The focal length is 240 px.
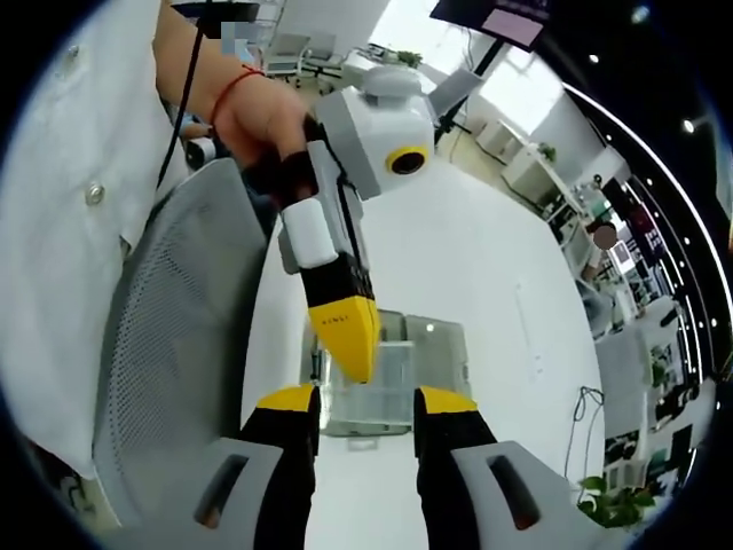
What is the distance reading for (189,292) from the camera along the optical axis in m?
0.208

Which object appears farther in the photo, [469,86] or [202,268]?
[469,86]

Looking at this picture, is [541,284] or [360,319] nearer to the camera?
[360,319]

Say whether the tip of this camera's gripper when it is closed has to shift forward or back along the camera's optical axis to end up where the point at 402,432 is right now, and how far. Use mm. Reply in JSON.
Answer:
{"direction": "forward", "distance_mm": 118}

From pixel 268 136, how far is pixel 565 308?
0.951m

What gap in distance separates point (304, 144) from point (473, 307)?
1.445ft

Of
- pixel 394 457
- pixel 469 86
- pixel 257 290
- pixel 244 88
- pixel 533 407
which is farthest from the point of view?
pixel 469 86

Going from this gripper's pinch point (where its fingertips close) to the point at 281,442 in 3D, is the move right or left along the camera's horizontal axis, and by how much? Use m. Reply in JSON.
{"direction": "left", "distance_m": 0.031}

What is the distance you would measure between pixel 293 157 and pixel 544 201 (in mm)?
4638

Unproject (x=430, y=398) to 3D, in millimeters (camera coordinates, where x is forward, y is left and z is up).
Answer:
(93, -27, -51)

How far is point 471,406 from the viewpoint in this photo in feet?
0.265

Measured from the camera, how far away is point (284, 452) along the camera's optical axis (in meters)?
0.055

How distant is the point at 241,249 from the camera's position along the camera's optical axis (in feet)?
0.968

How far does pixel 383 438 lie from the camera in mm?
272

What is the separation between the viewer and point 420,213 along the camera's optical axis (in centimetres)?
53.9

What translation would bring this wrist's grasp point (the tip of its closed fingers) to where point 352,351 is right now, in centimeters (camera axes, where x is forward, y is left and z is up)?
(-0.7, 1.2, 2.6)

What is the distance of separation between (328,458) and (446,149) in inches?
141.35

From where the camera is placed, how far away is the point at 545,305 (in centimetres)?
59.0

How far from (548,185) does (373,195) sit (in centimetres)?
436.6

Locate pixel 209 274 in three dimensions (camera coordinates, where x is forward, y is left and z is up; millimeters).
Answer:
(238, 183, 7)

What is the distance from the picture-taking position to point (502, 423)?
0.342m

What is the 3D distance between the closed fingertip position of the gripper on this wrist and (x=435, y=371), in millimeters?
233

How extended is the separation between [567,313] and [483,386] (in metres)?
0.580

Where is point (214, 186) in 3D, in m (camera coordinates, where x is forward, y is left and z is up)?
(0.216, 0.169, 0.105)

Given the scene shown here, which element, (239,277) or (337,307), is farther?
(239,277)

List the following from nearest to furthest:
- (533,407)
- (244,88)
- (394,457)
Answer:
1. (244,88)
2. (394,457)
3. (533,407)

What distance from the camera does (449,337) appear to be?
1.192 feet
